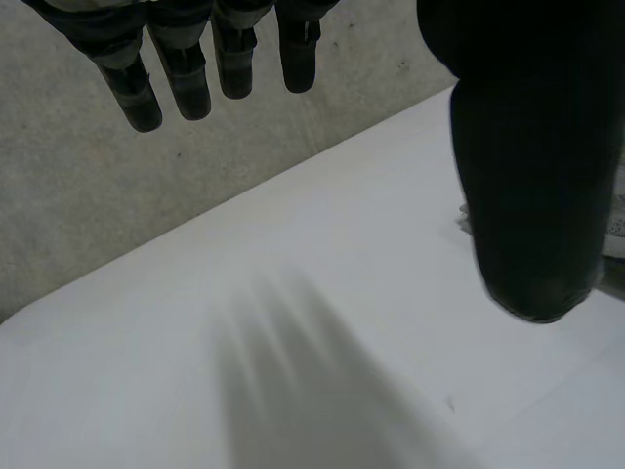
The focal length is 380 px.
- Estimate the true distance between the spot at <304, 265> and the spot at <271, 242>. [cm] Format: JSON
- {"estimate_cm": 8.0}
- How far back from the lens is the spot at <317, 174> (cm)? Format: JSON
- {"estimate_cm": 58.3}
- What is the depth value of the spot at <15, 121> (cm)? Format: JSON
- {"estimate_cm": 50.7}
